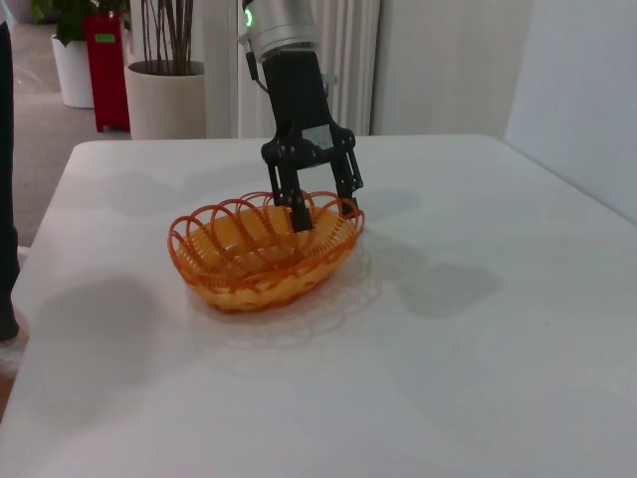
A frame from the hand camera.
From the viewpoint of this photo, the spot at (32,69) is 14.0 ft away.
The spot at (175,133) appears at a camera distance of 8.1 ft.
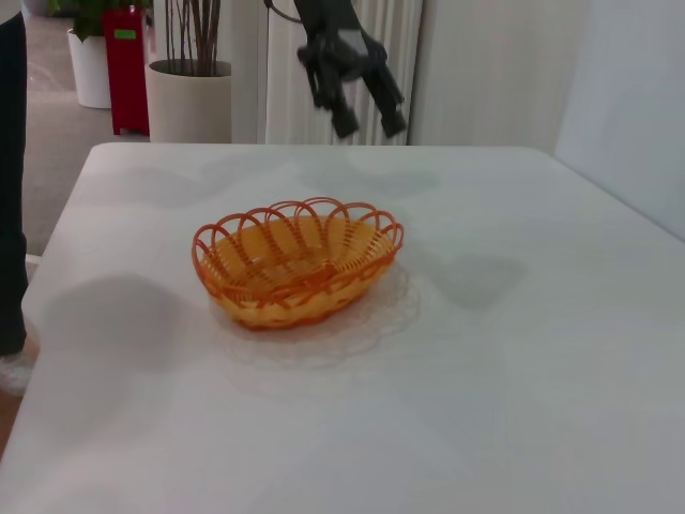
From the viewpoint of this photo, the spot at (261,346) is 1.4 ft away.
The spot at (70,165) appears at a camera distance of 9.3 ft.
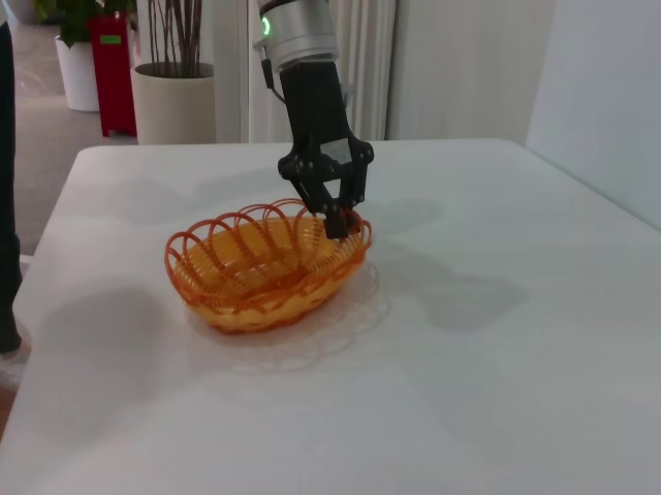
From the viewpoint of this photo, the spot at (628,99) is 2.2 ft away.
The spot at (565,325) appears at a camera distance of 1.5 ft.
